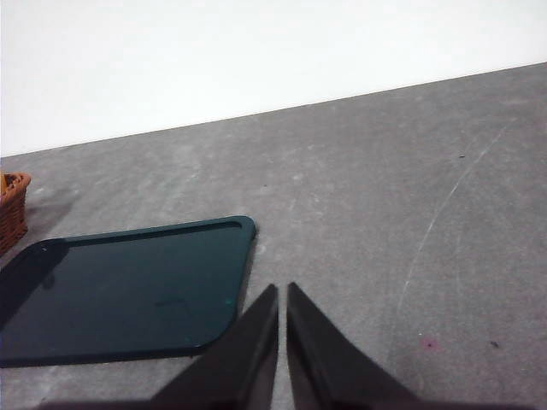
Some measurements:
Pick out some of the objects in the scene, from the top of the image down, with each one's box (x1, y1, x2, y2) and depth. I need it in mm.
brown wicker basket: [0, 173, 31, 256]; 458 mm
dark green tray: [0, 216, 256, 367]; 328 mm

